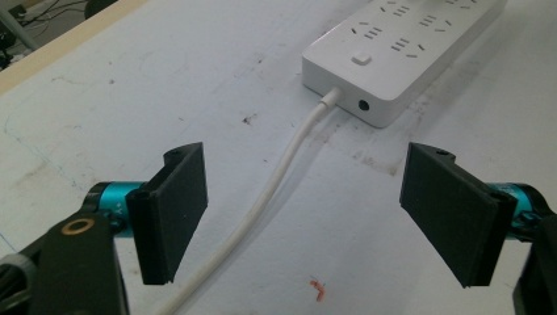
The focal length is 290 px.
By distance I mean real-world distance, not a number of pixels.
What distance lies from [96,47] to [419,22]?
0.34m

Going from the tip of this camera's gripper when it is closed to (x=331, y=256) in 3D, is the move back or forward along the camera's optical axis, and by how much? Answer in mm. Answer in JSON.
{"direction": "forward", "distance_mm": 55}

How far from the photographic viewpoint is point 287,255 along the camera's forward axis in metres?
0.17

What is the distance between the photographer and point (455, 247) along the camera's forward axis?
8.1cm

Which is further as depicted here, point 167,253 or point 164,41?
point 164,41

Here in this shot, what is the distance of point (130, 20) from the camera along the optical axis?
1.141 feet

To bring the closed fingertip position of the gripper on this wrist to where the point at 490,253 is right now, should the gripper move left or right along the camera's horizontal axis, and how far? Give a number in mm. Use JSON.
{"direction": "right", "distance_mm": 44}

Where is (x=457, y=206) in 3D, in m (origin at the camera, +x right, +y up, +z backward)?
(0.051, -0.014, -0.080)

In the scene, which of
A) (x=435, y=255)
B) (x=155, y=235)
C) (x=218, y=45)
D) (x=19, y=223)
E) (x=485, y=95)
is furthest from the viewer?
(x=218, y=45)

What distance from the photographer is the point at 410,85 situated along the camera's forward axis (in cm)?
20.2

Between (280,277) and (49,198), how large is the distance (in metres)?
0.18

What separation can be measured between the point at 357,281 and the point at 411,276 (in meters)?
0.03

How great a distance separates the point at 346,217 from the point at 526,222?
0.365 ft

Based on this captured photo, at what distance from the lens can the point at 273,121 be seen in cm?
23.2

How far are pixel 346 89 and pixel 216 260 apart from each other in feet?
0.49

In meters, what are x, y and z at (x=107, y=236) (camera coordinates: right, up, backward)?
(-0.038, -0.017, -0.062)

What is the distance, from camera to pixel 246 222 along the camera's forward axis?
0.595 ft

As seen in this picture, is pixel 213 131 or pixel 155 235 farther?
pixel 213 131

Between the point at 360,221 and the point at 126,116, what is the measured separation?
0.706 feet

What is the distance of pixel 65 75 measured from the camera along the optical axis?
29.8 centimetres

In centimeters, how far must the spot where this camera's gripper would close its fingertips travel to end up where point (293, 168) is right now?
9.2

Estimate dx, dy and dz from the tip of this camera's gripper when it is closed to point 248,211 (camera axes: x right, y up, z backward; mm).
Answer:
(-29, -28, -72)

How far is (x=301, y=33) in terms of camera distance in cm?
29.6

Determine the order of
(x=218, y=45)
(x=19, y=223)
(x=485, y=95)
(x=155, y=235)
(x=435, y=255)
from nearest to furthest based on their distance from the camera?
(x=155, y=235) → (x=435, y=255) → (x=19, y=223) → (x=485, y=95) → (x=218, y=45)

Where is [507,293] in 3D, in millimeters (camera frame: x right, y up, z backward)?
(121, -72, -150)

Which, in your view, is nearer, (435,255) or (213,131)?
(435,255)

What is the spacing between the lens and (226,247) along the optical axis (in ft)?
0.57
